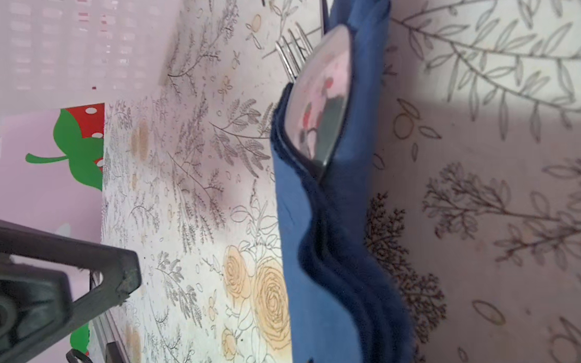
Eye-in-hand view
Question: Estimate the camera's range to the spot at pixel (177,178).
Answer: 11.0 in

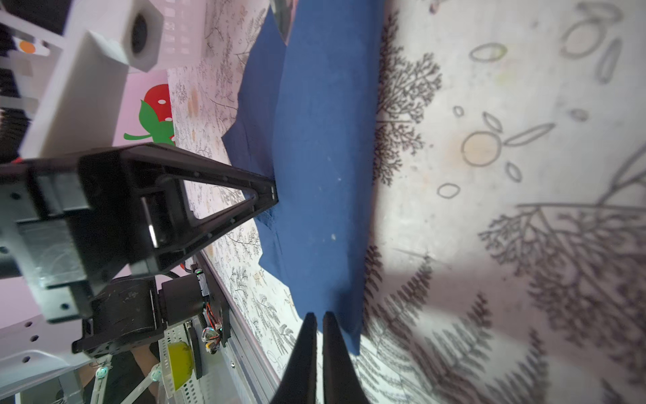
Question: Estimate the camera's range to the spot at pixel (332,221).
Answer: 4.1 in

